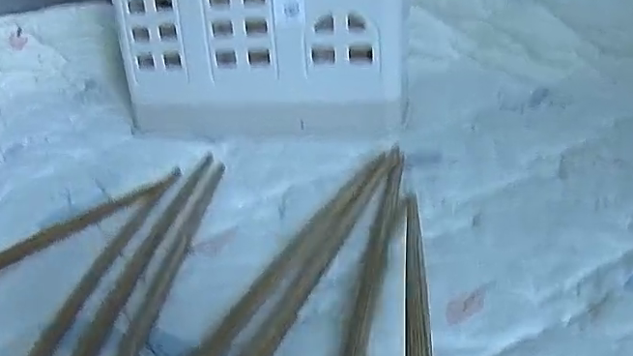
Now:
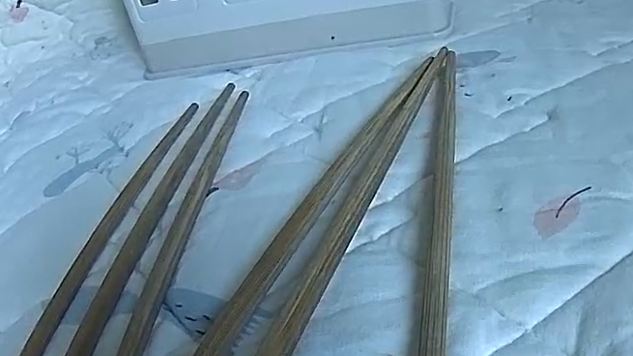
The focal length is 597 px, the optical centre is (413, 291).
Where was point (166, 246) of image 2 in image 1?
[150, 294]
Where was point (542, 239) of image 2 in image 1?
[450, 325]
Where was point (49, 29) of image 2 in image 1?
[44, 63]
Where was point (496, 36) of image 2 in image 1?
[442, 138]
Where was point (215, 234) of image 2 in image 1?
[191, 291]
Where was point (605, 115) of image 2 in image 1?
[520, 223]
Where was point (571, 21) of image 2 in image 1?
[510, 130]
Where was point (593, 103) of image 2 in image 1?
[512, 211]
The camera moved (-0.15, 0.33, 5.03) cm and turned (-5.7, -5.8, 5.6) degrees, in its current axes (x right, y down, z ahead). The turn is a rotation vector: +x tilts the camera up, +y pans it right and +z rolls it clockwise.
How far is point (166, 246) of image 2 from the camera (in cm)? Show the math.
Match in image 1: (150, 294)
Lens distortion: too large to triangulate
Depth ≈ 19.6 cm
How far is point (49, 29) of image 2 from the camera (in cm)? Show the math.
Match in image 1: (44, 63)
Lens distortion: too large to triangulate
Depth ≈ 43.9 cm
